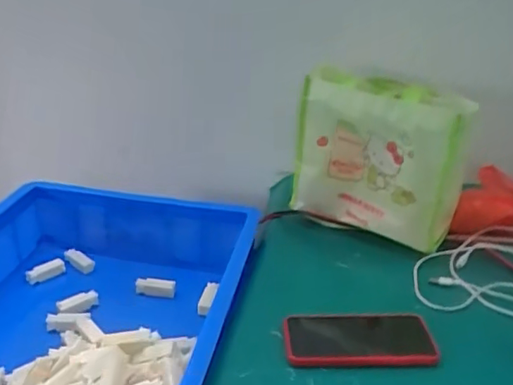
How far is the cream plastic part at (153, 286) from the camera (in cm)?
89.2
